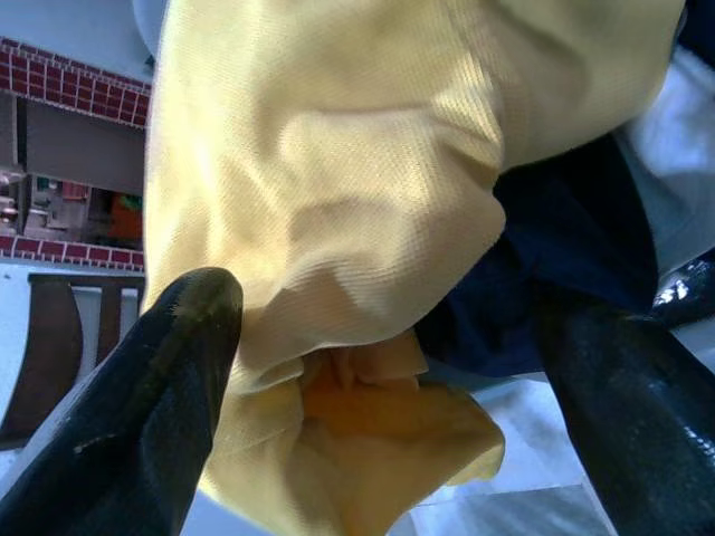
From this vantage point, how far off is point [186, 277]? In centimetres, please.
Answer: 8.6 cm from the camera.
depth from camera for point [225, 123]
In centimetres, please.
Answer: It's roughly 11.1 cm from the lens.
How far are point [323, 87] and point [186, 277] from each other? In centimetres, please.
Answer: I get 4.8 cm.
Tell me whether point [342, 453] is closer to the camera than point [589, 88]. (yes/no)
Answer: No
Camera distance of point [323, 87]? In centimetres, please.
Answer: About 9.6 cm.
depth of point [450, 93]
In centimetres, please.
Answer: Somewhere near 8.5 cm.
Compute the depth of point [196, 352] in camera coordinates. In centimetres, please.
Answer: About 7.4 cm from the camera.
